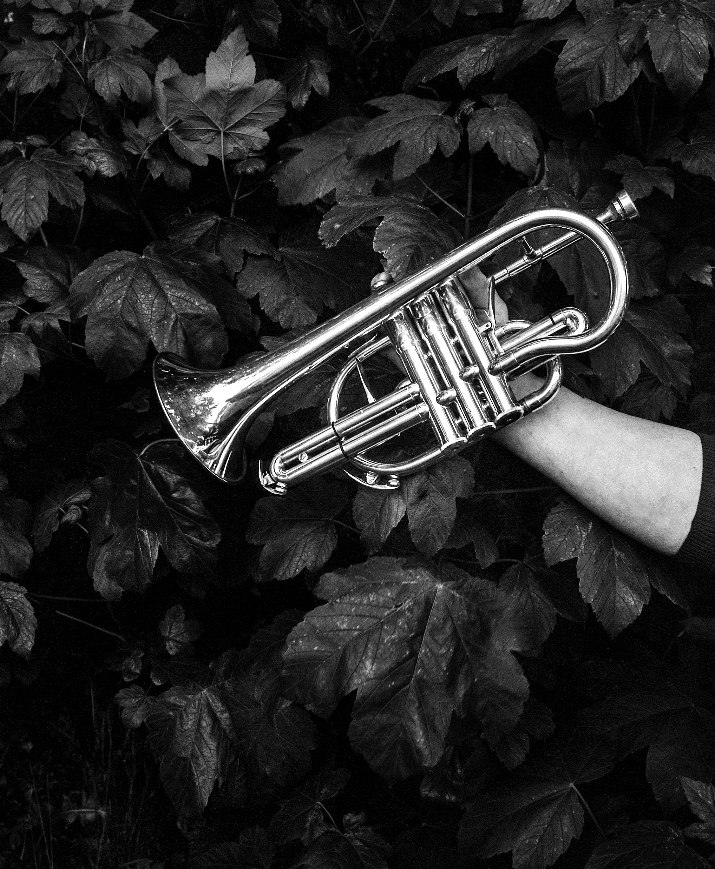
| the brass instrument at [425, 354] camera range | 78.9 centimetres |
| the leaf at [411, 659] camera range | 75.8 centimetres |
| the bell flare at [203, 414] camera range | 81.7 centimetres |
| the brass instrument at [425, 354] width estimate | 13.4 centimetres |
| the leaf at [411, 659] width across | 16.3 centimetres |
